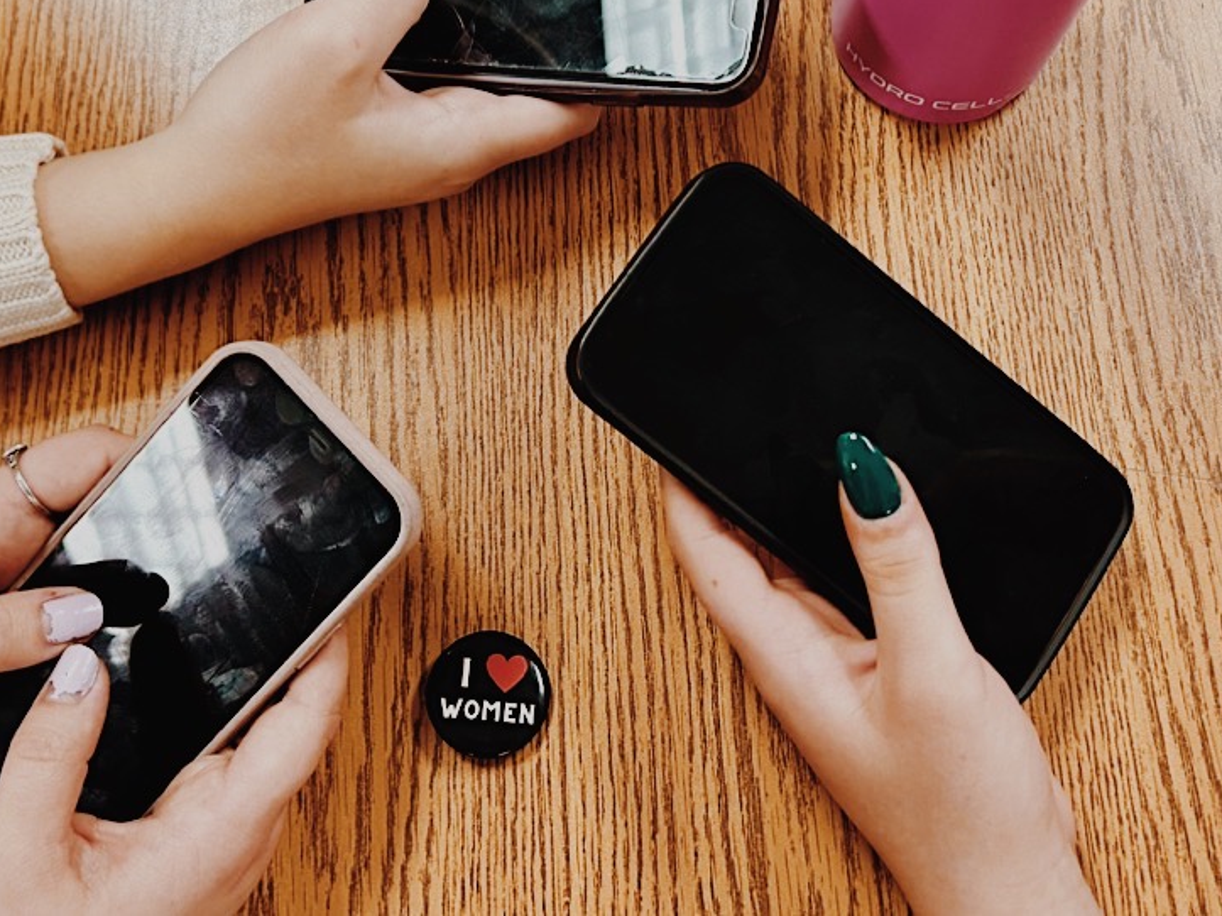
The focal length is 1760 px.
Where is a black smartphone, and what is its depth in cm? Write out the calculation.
Position in the image: (827, 367)
Opposite edges: (629, 266), (1096, 585)
Size in the image = sqrt((1096 - 629)**2 + (585 - 266)**2) = 566 px
Real size ~ 16.0 cm
Distance from the camera = focal length * real size / size in the image = 1760 * 16.0 / 566 = 49.8 cm
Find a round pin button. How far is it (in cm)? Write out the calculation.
Position in the image: (487, 695)
Opposite edges: (441, 737), (533, 651)
Size in the image = sqrt((533 - 441)**2 + (737 - 651)**2) = 126 px
Real size ~ 3.6 cm
Distance from the camera = focal length * real size / size in the image = 1760 * 3.6 / 126 = 50.3 cm
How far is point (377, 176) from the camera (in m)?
0.54
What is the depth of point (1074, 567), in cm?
49.3
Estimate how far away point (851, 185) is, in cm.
55.0
